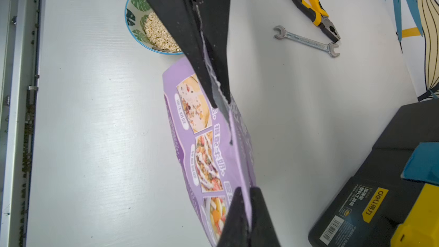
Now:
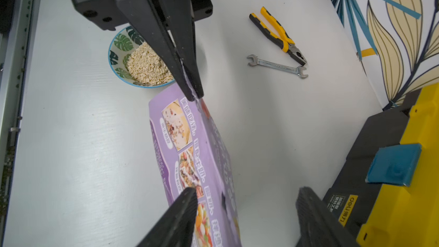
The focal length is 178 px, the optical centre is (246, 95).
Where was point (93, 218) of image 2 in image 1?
[113, 182]
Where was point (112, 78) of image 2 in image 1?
[130, 41]
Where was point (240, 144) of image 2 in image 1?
[261, 123]
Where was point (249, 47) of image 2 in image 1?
[276, 16]
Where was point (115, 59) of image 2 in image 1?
[132, 20]
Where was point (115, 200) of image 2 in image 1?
[134, 168]
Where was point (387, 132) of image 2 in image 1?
[430, 126]
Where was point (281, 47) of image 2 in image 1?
[312, 19]
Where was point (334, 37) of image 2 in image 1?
[373, 12]
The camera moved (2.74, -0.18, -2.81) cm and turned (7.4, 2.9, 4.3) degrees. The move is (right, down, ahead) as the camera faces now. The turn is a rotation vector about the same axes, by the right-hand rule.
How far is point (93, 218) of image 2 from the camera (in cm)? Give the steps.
Same point in image 1: (113, 182)
Lens distortion: small, but non-square pixels can throw off triangulation
Estimated depth ~ 25.1 cm
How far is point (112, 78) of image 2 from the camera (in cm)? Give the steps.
Same point in image 1: (130, 41)
Lens distortion: small
Corrected for the turn = (130, 41) rotated by (-7.4, -2.9, -4.3) degrees = (117, 73)
Shift in x = 117 - 112 = 5 px, too small to triangulate
Estimated depth ~ 32.0 cm
